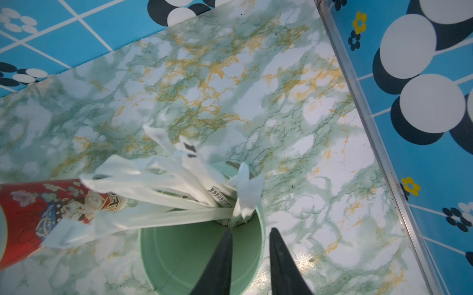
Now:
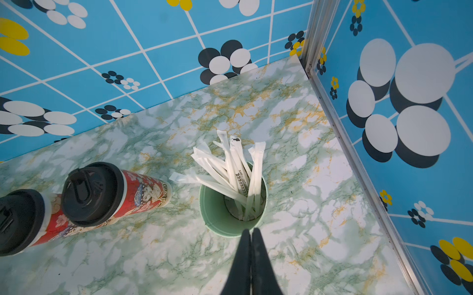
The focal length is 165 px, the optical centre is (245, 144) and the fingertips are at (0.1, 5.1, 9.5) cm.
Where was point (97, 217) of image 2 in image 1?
out of view
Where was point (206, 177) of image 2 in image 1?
[147, 212]
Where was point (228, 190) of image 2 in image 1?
[195, 214]
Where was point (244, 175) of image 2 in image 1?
[223, 189]
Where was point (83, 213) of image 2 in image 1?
out of view
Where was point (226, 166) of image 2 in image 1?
[186, 189]
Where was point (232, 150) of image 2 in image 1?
[189, 168]
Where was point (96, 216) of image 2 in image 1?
out of view
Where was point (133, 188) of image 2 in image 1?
[28, 219]
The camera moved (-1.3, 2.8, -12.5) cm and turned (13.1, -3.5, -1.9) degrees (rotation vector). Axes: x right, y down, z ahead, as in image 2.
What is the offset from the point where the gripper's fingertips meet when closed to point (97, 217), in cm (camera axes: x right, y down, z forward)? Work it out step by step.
In image 1: out of view, so can't triangulate
Depth by eye ≈ 23.7 cm
Right of the camera ≈ -21.4 cm
Down from the camera ≈ 9.9 cm
Offset = (right, down, depth) - fingertips = (-21.4, 9.9, 23.7) - (0.1, 5.1, 9.5) = (-21.5, 4.8, 14.2) cm
Would the fingertips close on that exact spot? no
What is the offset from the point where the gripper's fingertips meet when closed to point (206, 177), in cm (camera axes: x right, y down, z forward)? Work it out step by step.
In image 1: (147, 212)
Lens distortion: small
Without the rotation = (147, 212) rotated by (-13.1, 3.5, 1.9) degrees = (146, 254)
Parallax in y = 254 - 177 = 77 px
Pixels from centre = 254 - 144 = 110 px
Depth = (focal length * move down - pixels from centre * move ahead) / parallax = (165 * 2.8 - 110 * (-12.5)) / 77 = (462 - (-1375)) / 77 = 1837 / 77 = 23.9 cm
Right of the camera ≈ -5.7 cm
Down from the camera ≈ 4.5 cm
Offset = (right, down, depth) - fingertips = (-5.7, 4.5, 23.9) - (0.1, 5.1, 9.5) = (-5.8, -0.6, 14.4) cm
Would the fingertips close on that exact spot? no
